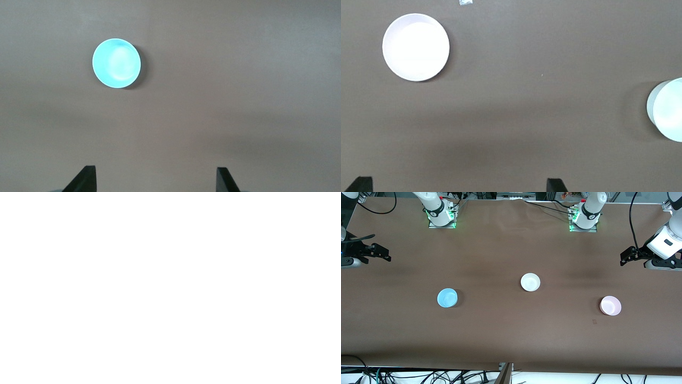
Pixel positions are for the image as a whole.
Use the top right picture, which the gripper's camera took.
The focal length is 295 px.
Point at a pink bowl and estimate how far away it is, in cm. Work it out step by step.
Position in the image: (416, 46)
Edge pixels: (385, 32), (446, 62)
Apparent span = √((446 - 385)² + (62 - 32)²) = 68 px
Actual span ≈ 12.5 cm
Depth = focal length · actual span / apparent span = 295 · 12.5 / 68 = 54.2 cm
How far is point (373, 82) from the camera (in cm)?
57.4
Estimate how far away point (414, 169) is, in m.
0.59
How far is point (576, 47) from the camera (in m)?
0.56
